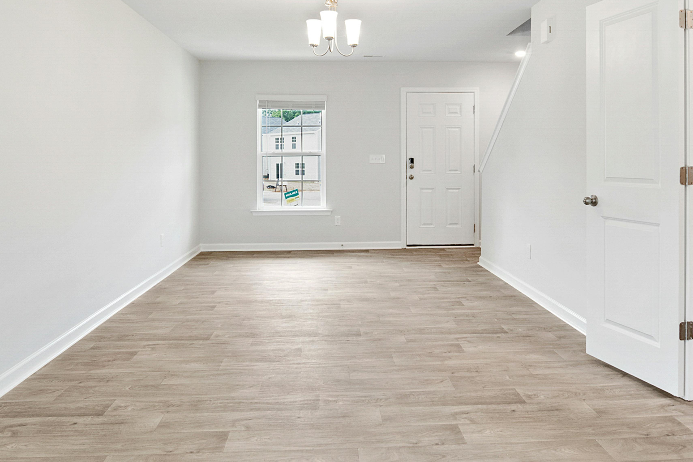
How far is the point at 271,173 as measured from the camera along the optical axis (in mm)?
6617

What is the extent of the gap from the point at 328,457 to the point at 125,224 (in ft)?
9.33

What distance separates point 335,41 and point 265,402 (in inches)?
138

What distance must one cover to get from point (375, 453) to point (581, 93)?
8.39 ft

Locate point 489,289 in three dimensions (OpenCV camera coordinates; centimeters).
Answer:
(124, 50, 450)

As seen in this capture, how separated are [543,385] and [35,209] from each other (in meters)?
2.77

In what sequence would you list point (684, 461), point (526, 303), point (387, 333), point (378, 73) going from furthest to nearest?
point (378, 73), point (526, 303), point (387, 333), point (684, 461)

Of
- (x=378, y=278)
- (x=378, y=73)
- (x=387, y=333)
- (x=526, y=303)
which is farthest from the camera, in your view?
(x=378, y=73)

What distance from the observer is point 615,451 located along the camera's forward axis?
6.45 feet

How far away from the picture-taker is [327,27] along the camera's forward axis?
359 centimetres

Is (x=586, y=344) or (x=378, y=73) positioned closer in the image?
(x=586, y=344)

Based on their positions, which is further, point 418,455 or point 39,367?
point 39,367

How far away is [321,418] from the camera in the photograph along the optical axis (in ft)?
7.41

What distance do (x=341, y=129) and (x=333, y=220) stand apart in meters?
1.16

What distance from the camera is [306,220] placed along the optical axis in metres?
6.60

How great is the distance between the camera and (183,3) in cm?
397

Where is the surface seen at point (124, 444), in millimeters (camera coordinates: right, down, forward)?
(-865, 827, 2055)

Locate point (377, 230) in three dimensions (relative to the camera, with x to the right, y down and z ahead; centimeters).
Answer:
(40, -2, 664)

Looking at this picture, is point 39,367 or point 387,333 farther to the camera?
point 387,333

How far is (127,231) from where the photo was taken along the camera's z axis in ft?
13.5

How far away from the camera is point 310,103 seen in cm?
642

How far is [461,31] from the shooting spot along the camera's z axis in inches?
192

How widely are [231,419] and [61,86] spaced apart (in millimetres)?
2168
